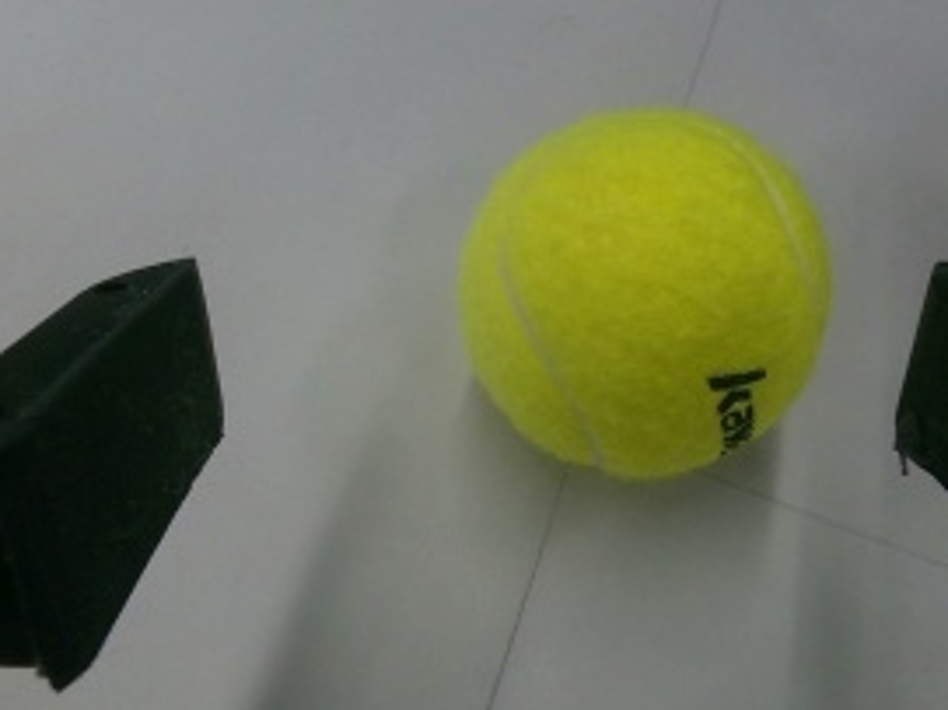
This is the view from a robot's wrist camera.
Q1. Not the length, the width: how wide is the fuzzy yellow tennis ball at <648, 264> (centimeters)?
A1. Looks like 6.1 cm.

